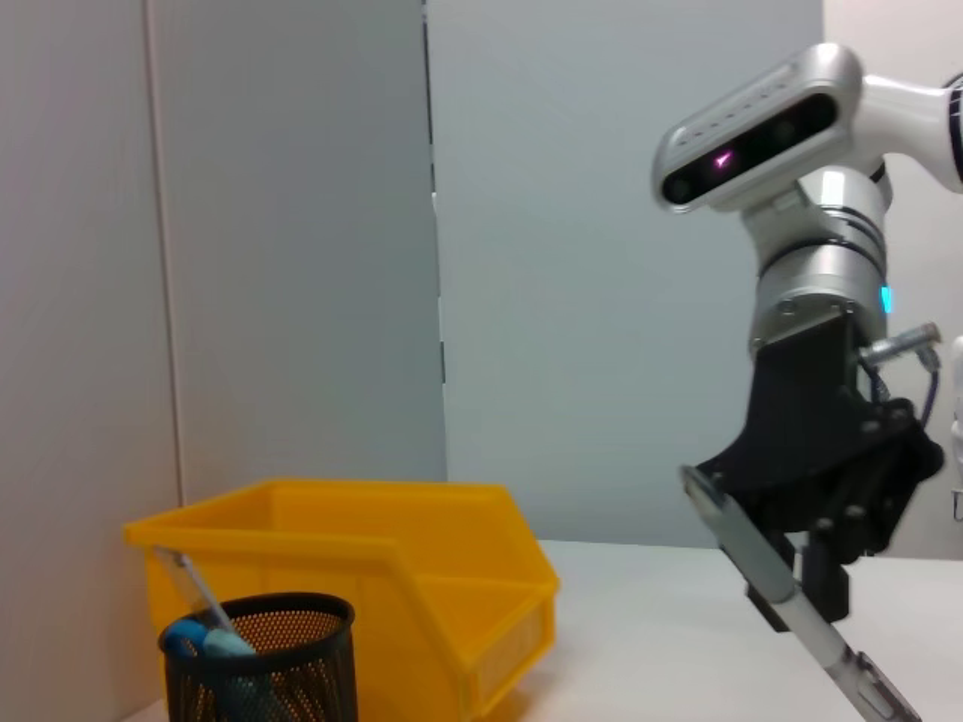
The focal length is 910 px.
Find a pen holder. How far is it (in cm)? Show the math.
Position in the image: (298, 677)
Edge pixels: (164, 657), (352, 657)
Apparent size = 352 - 164 = 188 px
Real size: about 7.6 cm
Depth = focal length * real size / apparent size = 910 * 7.6 / 188 = 36.8 cm
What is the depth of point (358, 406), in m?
0.83
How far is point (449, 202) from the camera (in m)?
0.97
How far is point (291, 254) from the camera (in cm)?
73.6
